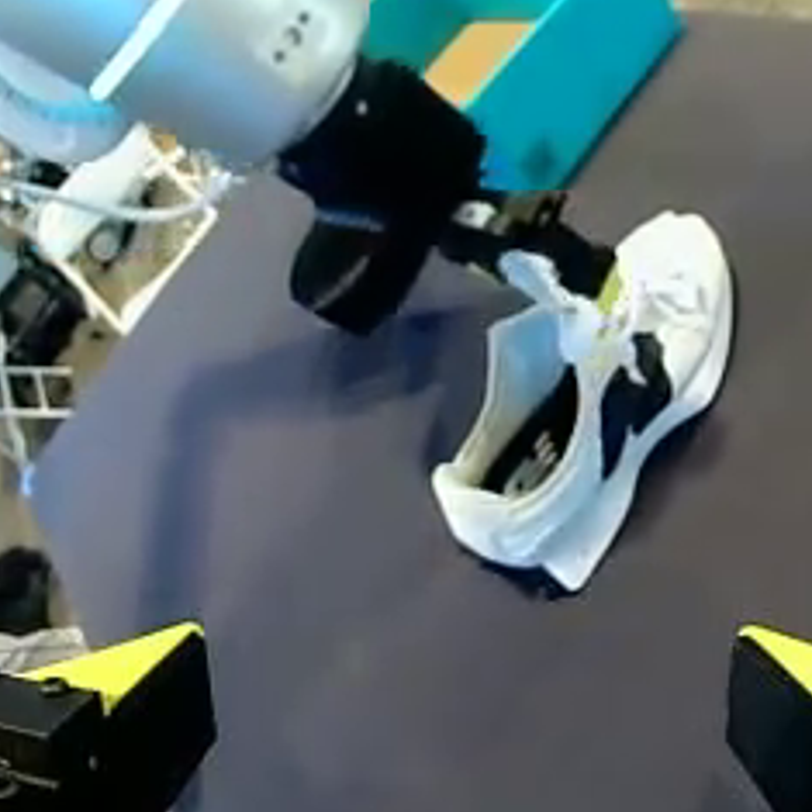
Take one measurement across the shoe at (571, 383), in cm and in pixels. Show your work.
Real span ≈ 13.8 cm
Opposite edges: (488, 355), (681, 421)
Span in the image = √((681 - 488)² + (421 - 355)²) = 204 px
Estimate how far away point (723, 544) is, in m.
0.432
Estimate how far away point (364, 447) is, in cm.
63.6
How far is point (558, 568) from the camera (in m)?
0.452
